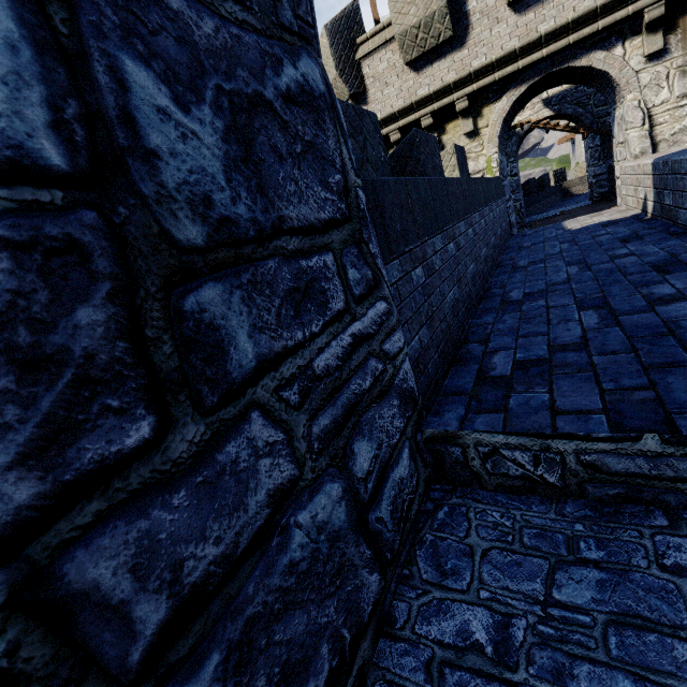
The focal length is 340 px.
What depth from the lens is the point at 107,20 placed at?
90cm

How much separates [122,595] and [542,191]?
25.1 metres

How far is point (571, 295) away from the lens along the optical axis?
3.96 meters

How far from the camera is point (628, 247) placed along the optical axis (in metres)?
5.18

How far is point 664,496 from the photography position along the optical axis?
1808mm

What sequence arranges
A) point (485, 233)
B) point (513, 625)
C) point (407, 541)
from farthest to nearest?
point (485, 233), point (407, 541), point (513, 625)

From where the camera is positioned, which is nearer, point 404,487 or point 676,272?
point 404,487

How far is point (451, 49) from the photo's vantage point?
8961 mm

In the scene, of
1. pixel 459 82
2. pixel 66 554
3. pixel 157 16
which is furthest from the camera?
pixel 459 82

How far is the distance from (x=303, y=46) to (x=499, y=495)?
2787 millimetres

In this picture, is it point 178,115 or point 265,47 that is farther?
point 265,47

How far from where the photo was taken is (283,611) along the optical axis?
1172mm

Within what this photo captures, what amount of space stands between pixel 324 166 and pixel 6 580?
1.80 m

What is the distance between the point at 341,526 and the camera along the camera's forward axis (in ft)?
4.93

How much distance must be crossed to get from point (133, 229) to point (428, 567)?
2140 mm

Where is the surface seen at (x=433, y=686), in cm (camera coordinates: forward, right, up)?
(145, 38, -145)

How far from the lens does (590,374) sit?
239cm

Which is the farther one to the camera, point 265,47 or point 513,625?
point 513,625

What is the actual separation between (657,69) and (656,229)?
523cm

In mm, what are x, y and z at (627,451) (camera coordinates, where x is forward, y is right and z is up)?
(1806, 1492, -567)

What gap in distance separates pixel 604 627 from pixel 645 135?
1091 cm

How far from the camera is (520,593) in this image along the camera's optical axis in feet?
5.49

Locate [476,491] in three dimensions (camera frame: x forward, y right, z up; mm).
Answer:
(2324, 897, -999)
